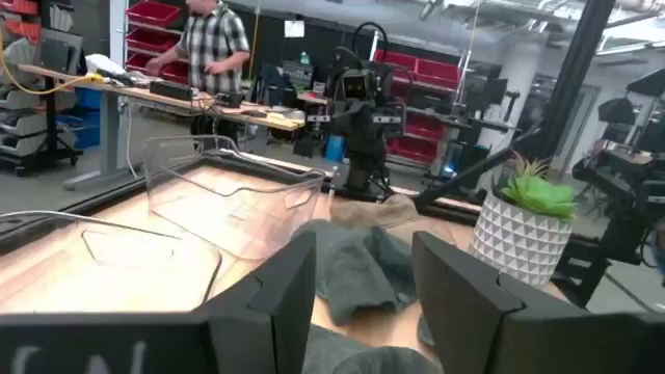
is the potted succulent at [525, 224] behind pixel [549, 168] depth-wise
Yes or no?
no
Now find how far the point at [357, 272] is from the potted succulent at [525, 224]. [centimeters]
27.3 centimeters
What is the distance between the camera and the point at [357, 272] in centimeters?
39.4 centimeters
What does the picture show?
A robot gripper's view of a workshop table with crumpled dark cloths, a clear bin, a tray and a potted plant, with a person standing behind.
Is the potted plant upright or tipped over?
Upright
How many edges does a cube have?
Twelve
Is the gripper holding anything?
No, nothing appears to be held between its open fingers.
